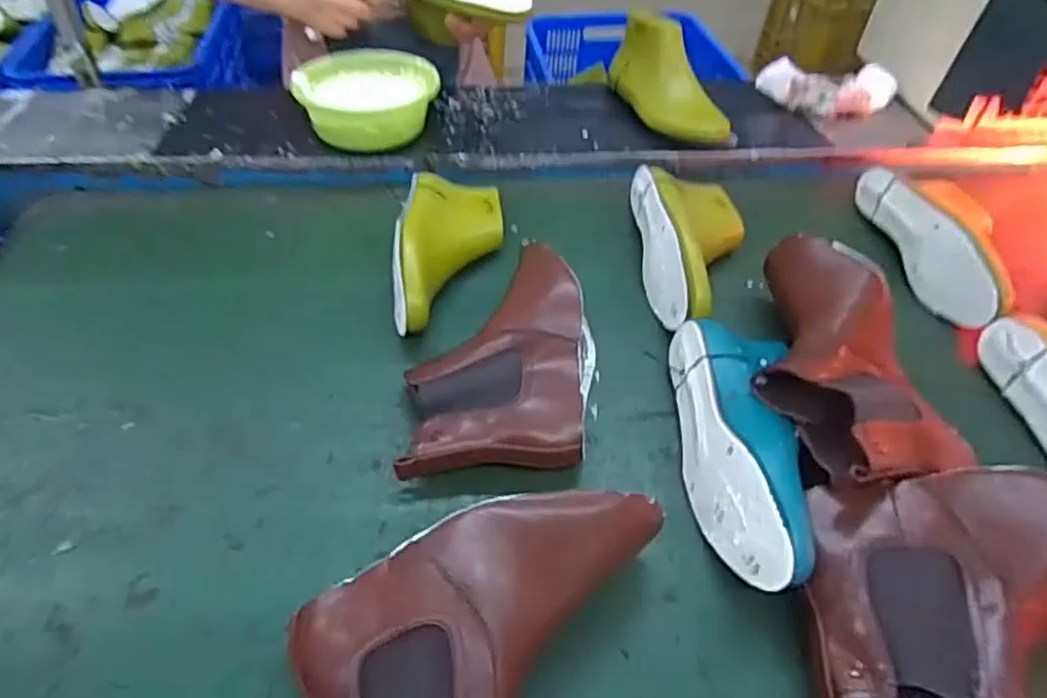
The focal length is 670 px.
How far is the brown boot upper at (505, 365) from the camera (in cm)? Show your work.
Edges: (531, 242), (531, 468)
Actual size: about 21.1 cm
Size in pixels = 468 - 242 = 226 px
Distance = focal length * actual size / size in pixels = 670 * 21.1 / 226 = 62.6 cm
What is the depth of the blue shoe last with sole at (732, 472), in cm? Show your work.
Edges: (721, 324), (759, 590)
Actual size: about 22.1 cm
Size in pixels = sqrt((759 - 721)^2 + (590 - 324)^2) = 269 px
Distance = focal length * actual size / size in pixels = 670 * 22.1 / 269 = 55.0 cm
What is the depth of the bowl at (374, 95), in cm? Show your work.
Edges: (290, 89), (441, 89)
Actual size: about 21.2 cm
Size in pixels = 441 - 290 = 151 px
Distance = focal length * actual size / size in pixels = 670 * 21.2 / 151 = 94.1 cm
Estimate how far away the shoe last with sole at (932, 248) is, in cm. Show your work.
Edges: (874, 167), (981, 327)
Actual size: about 21.5 cm
Size in pixels = sqrt((981 - 874)^2 + (327 - 167)^2) = 192 px
Distance = focal length * actual size / size in pixels = 670 * 21.5 / 192 = 75.0 cm
